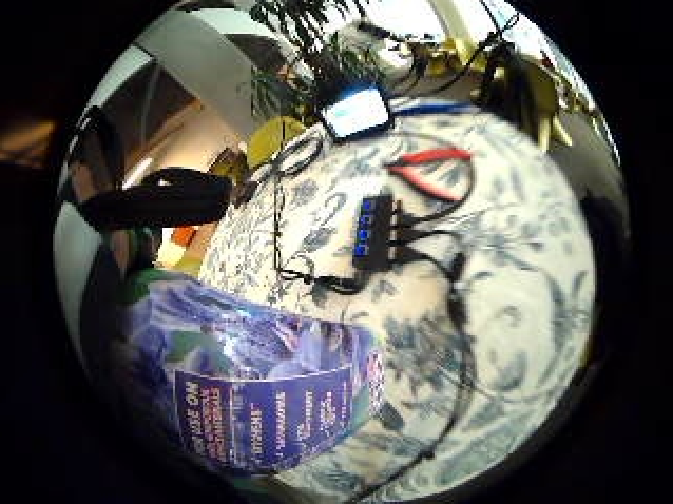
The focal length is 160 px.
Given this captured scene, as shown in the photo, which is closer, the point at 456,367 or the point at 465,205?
the point at 456,367

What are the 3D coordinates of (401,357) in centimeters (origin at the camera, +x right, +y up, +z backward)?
(6.0, -9.9, -13.0)

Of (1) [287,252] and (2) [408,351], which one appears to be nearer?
(2) [408,351]

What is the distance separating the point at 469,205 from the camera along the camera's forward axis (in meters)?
0.150

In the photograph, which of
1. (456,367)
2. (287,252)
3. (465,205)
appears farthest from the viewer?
(287,252)

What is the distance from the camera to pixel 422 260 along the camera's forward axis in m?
0.156

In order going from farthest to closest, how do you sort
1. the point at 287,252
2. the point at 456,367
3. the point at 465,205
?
the point at 287,252 > the point at 465,205 > the point at 456,367

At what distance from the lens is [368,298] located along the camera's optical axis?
6.74 inches

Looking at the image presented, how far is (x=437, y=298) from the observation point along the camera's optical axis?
0.136m

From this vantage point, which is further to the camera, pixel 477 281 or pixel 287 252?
pixel 287 252

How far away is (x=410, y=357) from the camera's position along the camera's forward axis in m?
0.126

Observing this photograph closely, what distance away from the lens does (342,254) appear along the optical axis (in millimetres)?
209

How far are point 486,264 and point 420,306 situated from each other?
0.258ft

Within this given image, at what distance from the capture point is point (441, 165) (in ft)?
0.612

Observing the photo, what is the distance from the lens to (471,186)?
15.0cm

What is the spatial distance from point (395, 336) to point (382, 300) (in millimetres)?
38

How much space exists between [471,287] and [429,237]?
0.228 ft

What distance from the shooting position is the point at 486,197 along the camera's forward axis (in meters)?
0.140

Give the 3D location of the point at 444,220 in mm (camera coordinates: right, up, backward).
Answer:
(122, 34, -160)

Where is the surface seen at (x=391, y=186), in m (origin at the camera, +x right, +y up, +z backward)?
(0.078, 0.093, -0.214)

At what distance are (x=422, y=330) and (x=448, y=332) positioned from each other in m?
0.024

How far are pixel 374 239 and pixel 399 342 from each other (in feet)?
0.361

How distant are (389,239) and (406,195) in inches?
2.92
